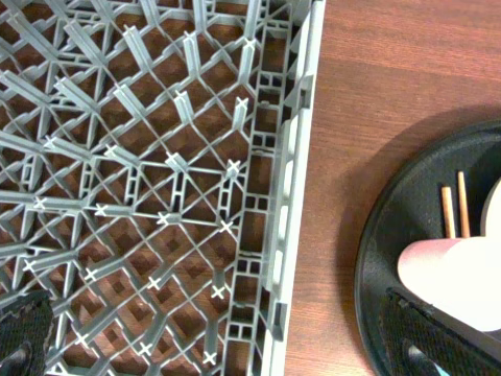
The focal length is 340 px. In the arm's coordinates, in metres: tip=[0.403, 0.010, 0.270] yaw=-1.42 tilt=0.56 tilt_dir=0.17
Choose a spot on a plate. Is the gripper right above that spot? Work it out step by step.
Plate: at (483, 149)
Where the gripper would land: (221, 245)
Offset right in the picture ≈ 0.291 m
Offset up in the picture ≈ 0.107 m
Picture right, in the arm's axes = (cos(yaw), sin(yaw)) = (cos(-1.42), sin(-1.42)) = (0.150, -0.989)
Picture up, in the arm's axes = (-sin(yaw), cos(yaw)) = (0.989, 0.150)
Move = offset right × picture right + offset up × picture up = 0.291 × (0.150, -0.989) + 0.107 × (0.989, 0.150) = (0.149, -0.272) m
Target = tip + move = (0.403, 0.010) + (0.149, -0.272) = (0.552, -0.262) m
Length of the move = √(0.149² + (-0.272)²) = 0.310 m
Lined up (within 0.02 m)? 0.310 ≥ 0.02, so no
